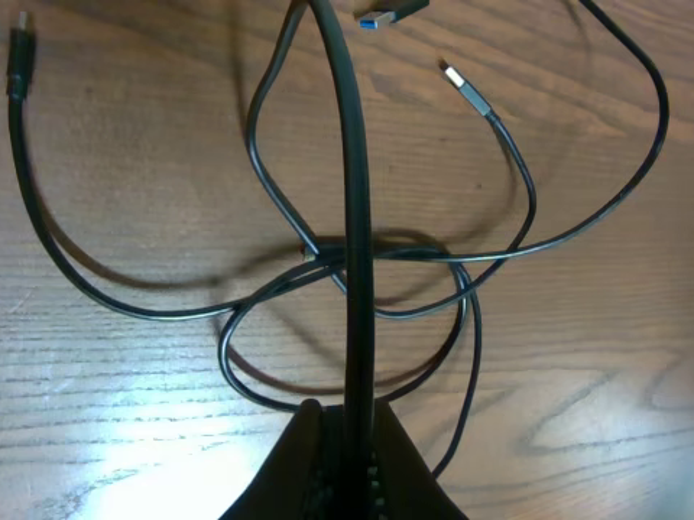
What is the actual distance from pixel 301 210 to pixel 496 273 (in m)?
0.140

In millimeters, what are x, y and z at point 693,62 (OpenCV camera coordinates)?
(267, -152, 359)

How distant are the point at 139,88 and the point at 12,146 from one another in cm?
5.5

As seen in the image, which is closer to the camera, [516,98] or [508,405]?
[516,98]

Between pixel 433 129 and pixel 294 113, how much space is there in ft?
0.273

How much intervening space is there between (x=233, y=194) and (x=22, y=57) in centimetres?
9.8

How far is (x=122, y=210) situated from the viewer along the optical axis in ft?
0.681

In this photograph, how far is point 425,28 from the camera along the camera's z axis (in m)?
0.258

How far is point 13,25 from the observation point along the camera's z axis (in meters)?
0.182

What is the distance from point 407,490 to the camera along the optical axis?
6.1 centimetres

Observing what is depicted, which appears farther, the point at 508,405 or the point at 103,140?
the point at 508,405

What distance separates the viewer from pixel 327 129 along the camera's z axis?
0.242 meters

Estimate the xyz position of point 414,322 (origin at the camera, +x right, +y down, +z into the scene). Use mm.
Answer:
(40, 38, 284)

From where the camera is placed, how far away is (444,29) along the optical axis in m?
0.263

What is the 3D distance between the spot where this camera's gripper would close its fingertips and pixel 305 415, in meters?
0.014

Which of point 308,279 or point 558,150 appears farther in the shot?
point 558,150

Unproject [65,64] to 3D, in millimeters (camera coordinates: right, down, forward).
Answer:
(-115, -80, 190)

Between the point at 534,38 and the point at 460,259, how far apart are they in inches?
5.75

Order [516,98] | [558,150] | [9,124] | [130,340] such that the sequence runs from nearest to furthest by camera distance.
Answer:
[9,124]
[130,340]
[516,98]
[558,150]

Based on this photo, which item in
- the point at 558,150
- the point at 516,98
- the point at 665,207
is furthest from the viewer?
the point at 665,207

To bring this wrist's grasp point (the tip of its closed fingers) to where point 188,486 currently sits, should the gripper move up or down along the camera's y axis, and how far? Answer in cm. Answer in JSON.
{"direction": "down", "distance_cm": 8.2}

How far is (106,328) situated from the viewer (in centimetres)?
21.2

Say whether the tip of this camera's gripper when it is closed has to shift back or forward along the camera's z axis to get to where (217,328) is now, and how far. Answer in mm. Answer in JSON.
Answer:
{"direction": "forward", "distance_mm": 138}

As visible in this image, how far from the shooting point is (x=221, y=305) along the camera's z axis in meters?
0.230

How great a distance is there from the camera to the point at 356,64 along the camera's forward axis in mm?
243

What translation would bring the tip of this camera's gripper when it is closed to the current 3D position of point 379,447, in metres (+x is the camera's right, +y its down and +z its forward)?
(0.006, -0.005, -0.022)
